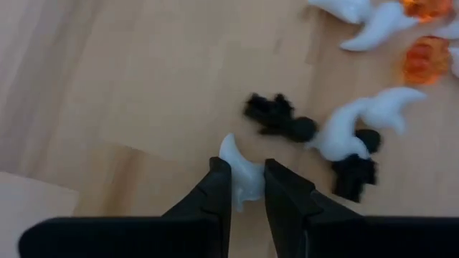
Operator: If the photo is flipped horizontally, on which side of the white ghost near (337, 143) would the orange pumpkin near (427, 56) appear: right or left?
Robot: Left.
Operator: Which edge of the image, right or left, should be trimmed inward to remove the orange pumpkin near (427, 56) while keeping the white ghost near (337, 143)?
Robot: Right.
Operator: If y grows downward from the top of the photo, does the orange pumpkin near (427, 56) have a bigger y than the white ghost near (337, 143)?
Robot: No.
